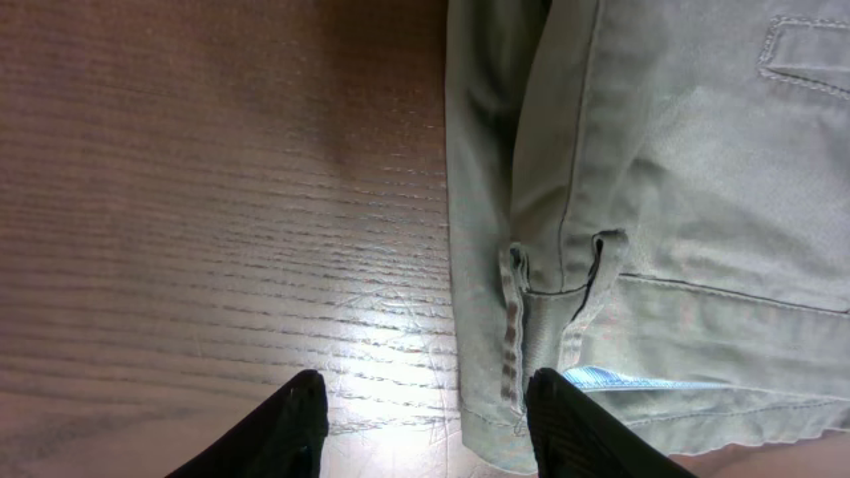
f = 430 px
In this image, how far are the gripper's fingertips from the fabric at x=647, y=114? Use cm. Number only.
10.7
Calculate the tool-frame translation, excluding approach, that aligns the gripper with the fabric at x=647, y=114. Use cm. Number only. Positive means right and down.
[6.9, -4.8]
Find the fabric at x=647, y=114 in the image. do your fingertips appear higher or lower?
lower
